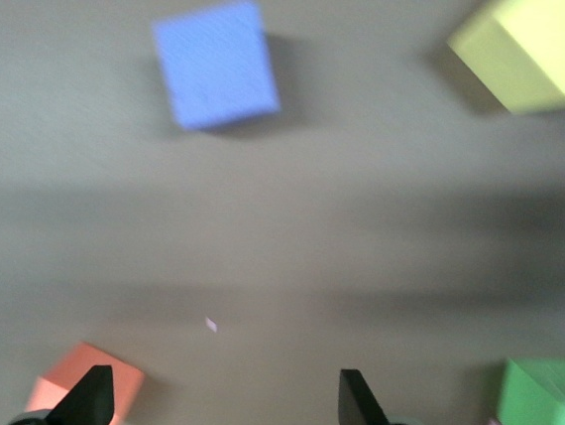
1. If the robot was trying to centre the green block at pixel (535, 407), did its aim overshoot to the right?
no
2. If the gripper moved a little to the left in this view, would it get closer to the green block at pixel (535, 407)?
no
3. A vertical line starts at the photo's centre and slides sideways. To cross the yellow block at pixel (515, 51) before reaching a side edge, which way should it slide, left or right?
right
4. Which image half, left or right, should the arm drop a lid in so it shares a side with the orange block at pixel (124, 381)?
left
5. With pixel x growing to the right, is the x of the yellow block at pixel (515, 51) minus the x of the purple block at pixel (216, 65) negative or positive?
positive
